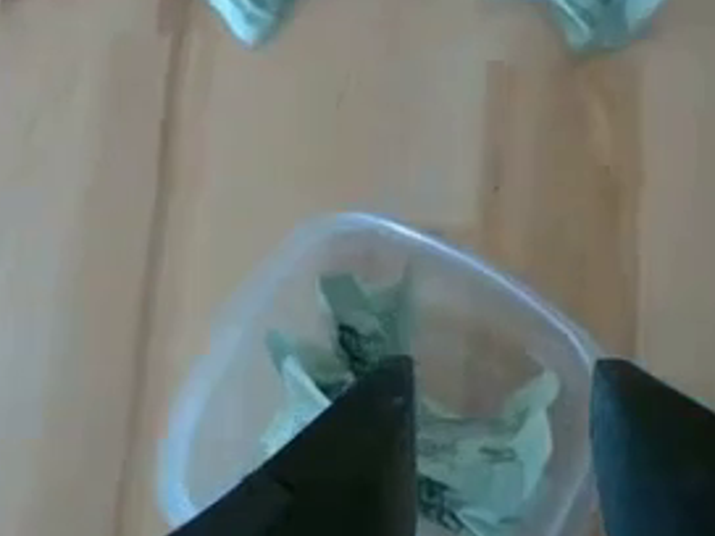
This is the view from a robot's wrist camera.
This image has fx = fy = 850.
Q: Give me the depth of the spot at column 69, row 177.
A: Approx. 27.9 centimeters.
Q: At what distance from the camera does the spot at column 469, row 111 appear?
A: Approx. 23.8 centimeters.
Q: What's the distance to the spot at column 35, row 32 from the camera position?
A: Approx. 29.5 centimeters.
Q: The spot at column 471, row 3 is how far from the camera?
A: Approx. 24.4 centimeters.
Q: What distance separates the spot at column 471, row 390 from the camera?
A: Approx. 22.4 centimeters.
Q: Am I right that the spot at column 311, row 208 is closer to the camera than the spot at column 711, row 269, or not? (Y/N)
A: N.
